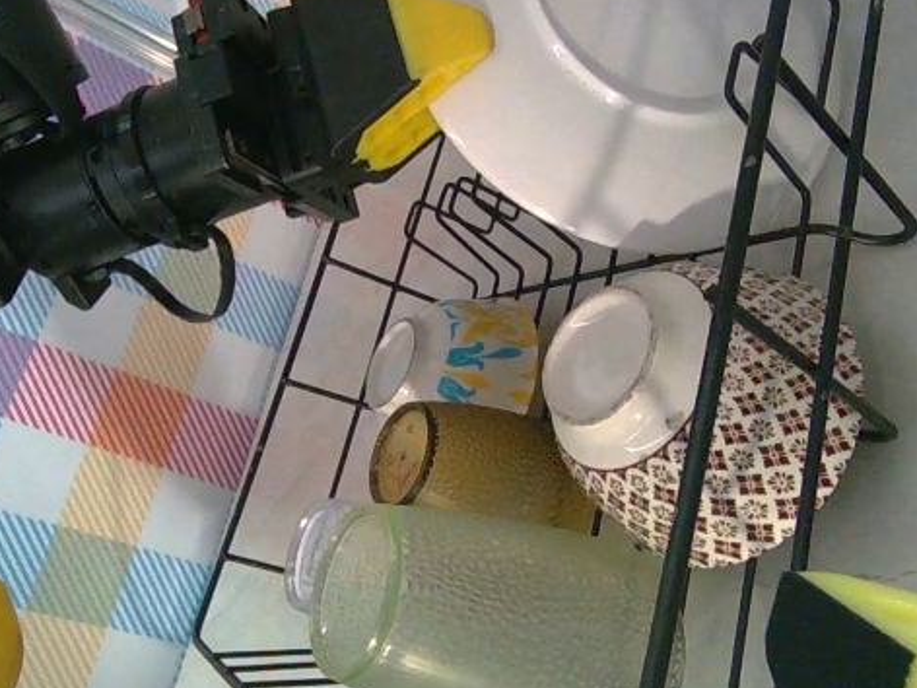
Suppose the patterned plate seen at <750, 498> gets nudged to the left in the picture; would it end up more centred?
Yes.
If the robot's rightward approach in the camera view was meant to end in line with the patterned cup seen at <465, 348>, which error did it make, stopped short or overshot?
Stopped short.
